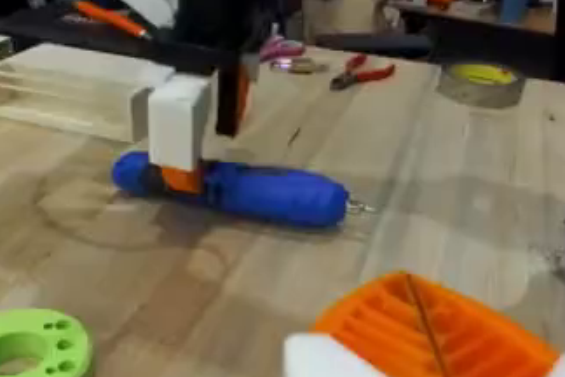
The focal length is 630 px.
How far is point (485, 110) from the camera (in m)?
0.78
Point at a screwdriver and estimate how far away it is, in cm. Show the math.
Position in the image: (272, 194)
Edge pixels: (116, 162), (348, 208)
Size in the image = sqrt((348 - 116)**2 + (208 - 162)**2) = 237 px
Physical size ~ 20.6 cm
Distance from the camera = focal length * physical size / size in the image = 630 * 20.6 / 237 = 54.8 cm
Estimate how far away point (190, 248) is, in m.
0.50
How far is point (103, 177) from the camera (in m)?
0.60
